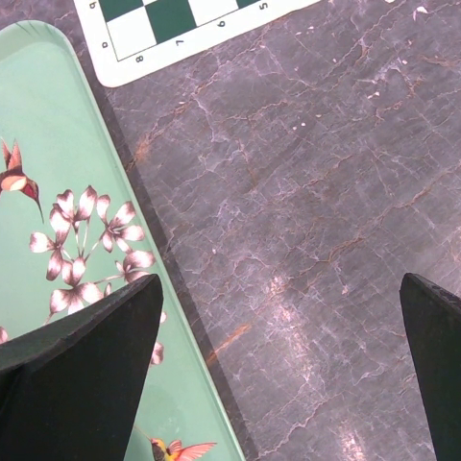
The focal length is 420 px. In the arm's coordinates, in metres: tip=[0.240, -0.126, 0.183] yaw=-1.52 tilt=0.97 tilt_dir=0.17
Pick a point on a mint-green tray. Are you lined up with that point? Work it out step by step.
Mint-green tray: pixel (9, 91)
Where the gripper would land if lowered straight down: (318, 274)
Gap right in the picture: about -0.267 m
Gap up in the picture: about 0.158 m
Picture right, in the arm's axes = (cos(yaw), sin(yaw)) = (cos(-1.52), sin(-1.52)) = (0.051, -0.999)
Picture up, in the arm's axes = (-sin(yaw), cos(yaw)) = (0.999, 0.051)
Move = gap right * picture right + gap up * picture up = -0.267 * (0.051, -0.999) + 0.158 * (0.999, 0.051) = (0.144, 0.275) m
Goal = tip + move = (0.240, -0.126) + (0.144, 0.275) = (0.384, 0.149) m
Distance to move = sqrt(0.144^2 + 0.275^2) = 0.310 m
Lined up (within 0.02 m)? 0.310 >= 0.02, so no
